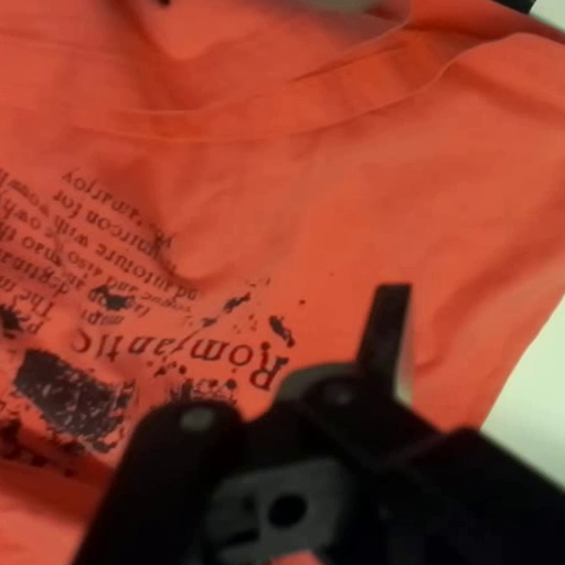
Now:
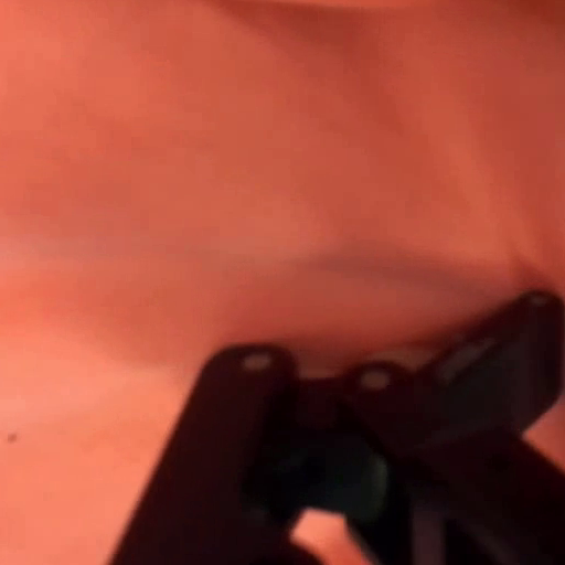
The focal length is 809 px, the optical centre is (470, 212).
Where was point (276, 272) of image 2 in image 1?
[420, 196]
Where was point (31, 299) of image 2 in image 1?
[344, 224]
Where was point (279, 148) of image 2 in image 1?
[410, 153]
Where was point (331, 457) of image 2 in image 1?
on the gripper
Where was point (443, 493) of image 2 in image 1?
on the gripper
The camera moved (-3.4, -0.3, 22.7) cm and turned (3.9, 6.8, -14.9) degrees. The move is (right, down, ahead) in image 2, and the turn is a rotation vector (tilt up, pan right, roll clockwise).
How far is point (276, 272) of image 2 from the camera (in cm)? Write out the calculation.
Match in image 1: (420, 196)
Lens distortion: small
With the camera's turn undone = (420, 196) rotated by (-3.9, -6.8, 14.9) degrees = (322, 226)
Shift in x = 322 − 276 = 46 px
Pixels from centre = 322 − 470 = -148 px
Depth = (focal length × move right − pixels from centre × move ahead) ÷ shift = (809 × (-3.4) − (-148) × 22.7) ÷ 46 = (-2750.6 − (-3359.6)) ÷ 46 = 609 ÷ 46 = 13.2 cm
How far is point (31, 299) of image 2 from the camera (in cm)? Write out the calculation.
Match in image 1: (344, 224)
Lens distortion: small
With the camera's turn undone = (344, 224) rotated by (-3.9, -6.8, 14.9) degrees = (238, 233)
Shift in x = 238 − 31 = 207 px
Pixels from centre = 238 − 470 = -232 px
Depth = (focal length × move right − pixels from centre × move ahead) ÷ shift = (809 × (-3.4) − (-232) × 22.7) ÷ 207 = (-2750.6 − (-5266.4)) ÷ 207 = 2515.8 ÷ 207 = 12.2 cm
